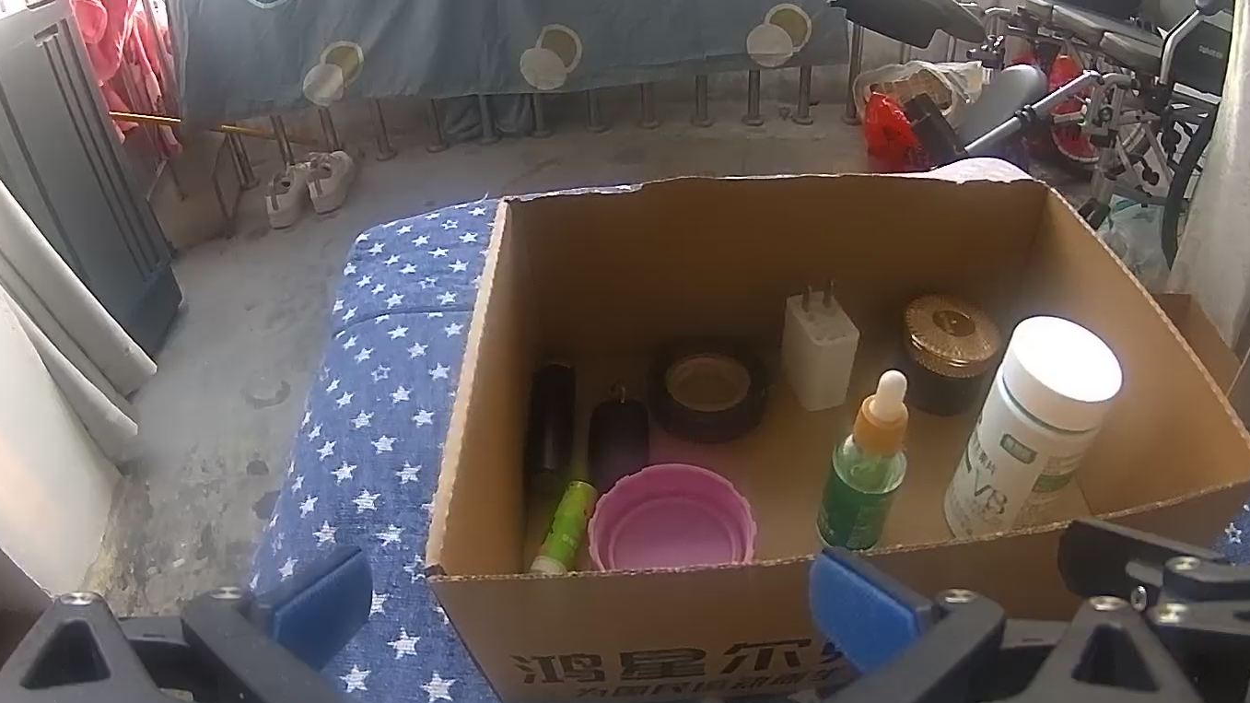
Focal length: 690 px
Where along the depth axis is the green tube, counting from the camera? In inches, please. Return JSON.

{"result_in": 13.2}

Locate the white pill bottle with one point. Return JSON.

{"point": [1037, 446]}

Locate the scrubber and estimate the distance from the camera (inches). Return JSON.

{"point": null, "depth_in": null}

